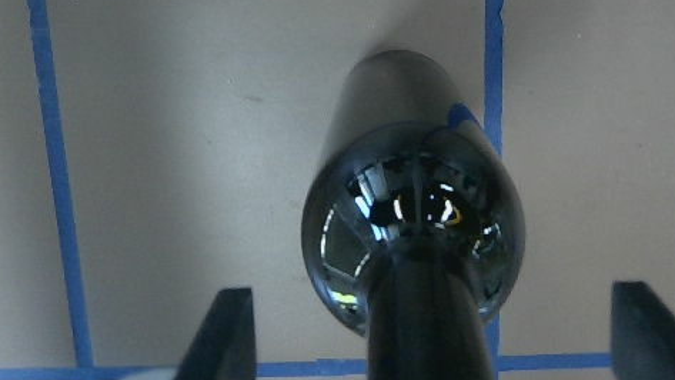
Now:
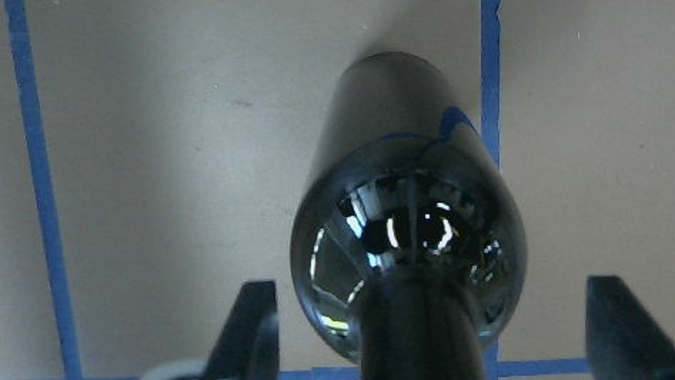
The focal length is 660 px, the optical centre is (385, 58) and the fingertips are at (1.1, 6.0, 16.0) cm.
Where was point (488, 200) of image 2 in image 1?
[490, 183]
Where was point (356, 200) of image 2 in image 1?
[363, 181]
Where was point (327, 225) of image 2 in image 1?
[336, 205]
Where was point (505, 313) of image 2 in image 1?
[504, 290]
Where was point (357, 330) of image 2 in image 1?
[364, 302]
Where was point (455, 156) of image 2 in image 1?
[459, 141]
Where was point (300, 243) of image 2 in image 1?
[310, 224]
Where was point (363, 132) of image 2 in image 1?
[370, 120]
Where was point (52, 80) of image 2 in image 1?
[71, 75]
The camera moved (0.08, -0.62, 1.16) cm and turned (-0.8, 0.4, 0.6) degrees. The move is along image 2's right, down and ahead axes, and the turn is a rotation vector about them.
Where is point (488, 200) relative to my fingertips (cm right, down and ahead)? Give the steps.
Match in image 1: (490, 183)
Lens distortion: small
Corrected for the turn = (490, 183) rotated by (0.8, -0.4, -0.6) degrees = (486, 172)
Parallax in y = 172 − 200 = -28 px
Pixels from centre = 172 − 58 = 114 px
Depth = (focal length × move down − pixels from centre × move ahead) / parallax = (660 × (-0.62) − 114 × 1.16) / (-28) = (-409.2 − 132.24) / (-28) = -541.44 / (-28) = 19.3 cm
Right of the camera = (x − centre x) × depth / focal length = (488 − 385) × 19.3 / 660 = 3.0 cm
Down from the camera = (y − centre y) × depth / focal length = (200 − 58) × 19.3 / 660 = 4.2 cm
From the fingertips = (right, down, depth) − fingertips = (3.0, 4.2, 19.3) − (1.1, 6.0, 16.0) = (1.9, -1.8, 3.3) cm
Is that point where the fingertips would close? no
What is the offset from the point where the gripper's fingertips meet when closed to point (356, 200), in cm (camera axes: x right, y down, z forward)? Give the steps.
Match in image 1: (363, 181)
Lens distortion: small
Corrected for the turn = (363, 181) rotated by (0.8, -0.4, -0.6) degrees = (360, 172)
Parallax in y = 172 − 200 = -28 px
Pixels from centre = 172 − 58 = 114 px
Depth = (focal length × move down − pixels from centre × move ahead) / parallax = (660 × (-0.62) − 114 × 1.16) / (-28) = (-409.2 − 132.24) / (-28) = -541.44 / (-28) = 19.3 cm
Right of the camera = (x − centre x) × depth / focal length = (356 − 385) × 19.3 / 660 = -0.8 cm
Down from the camera = (y − centre y) × depth / focal length = (200 − 58) × 19.3 / 660 = 4.2 cm
From the fingertips = (right, down, depth) − fingertips = (-0.8, 4.2, 19.3) − (1.1, 6.0, 16.0) = (-1.9, -1.8, 3.3) cm
Is that point where the fingertips would close? no
